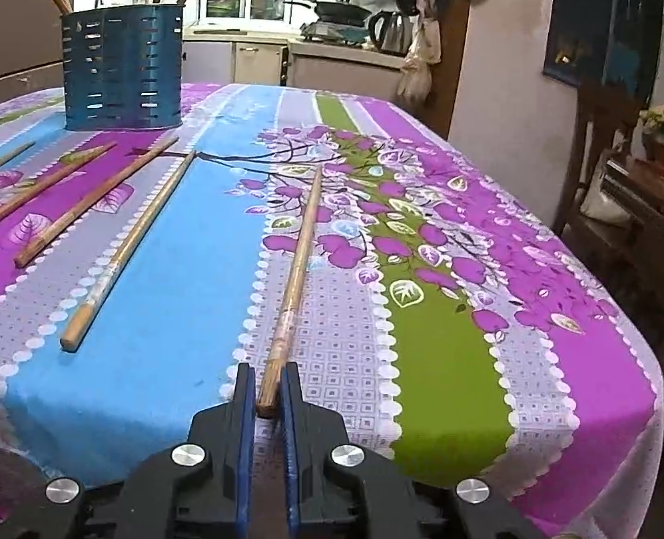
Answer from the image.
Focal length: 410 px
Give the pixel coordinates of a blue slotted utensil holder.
<123, 72>
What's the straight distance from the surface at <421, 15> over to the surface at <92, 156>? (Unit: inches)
approximately 55.3 inches
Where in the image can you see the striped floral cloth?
<166, 348>
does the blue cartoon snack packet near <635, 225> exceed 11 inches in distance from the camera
I can't answer that: there isn't a blue cartoon snack packet in the photo.
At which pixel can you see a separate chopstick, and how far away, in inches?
<300, 268>, 7.6 inches
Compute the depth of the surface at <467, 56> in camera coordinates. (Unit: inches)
approximately 49.4 inches
